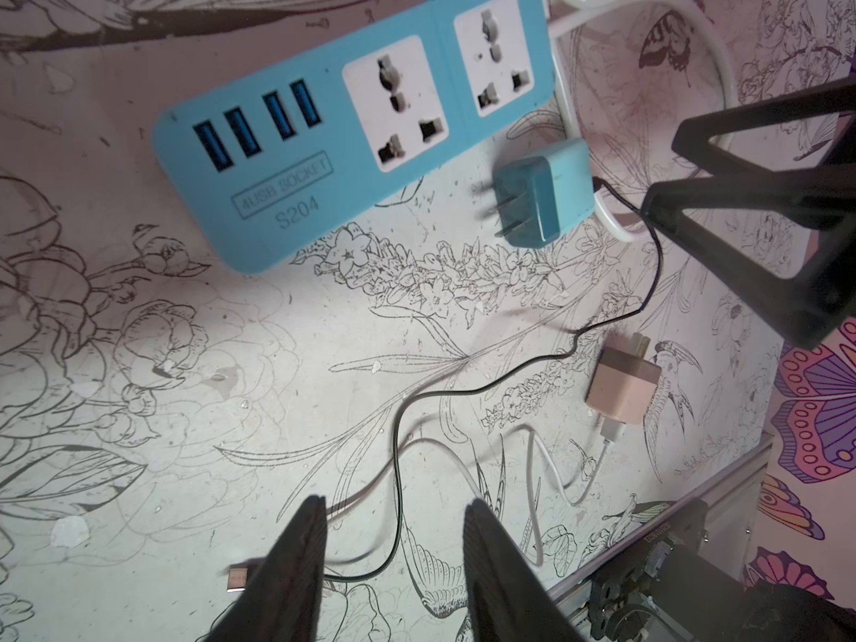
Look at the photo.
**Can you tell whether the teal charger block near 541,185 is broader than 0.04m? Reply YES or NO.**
YES

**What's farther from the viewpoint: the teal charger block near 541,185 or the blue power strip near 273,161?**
teal charger block

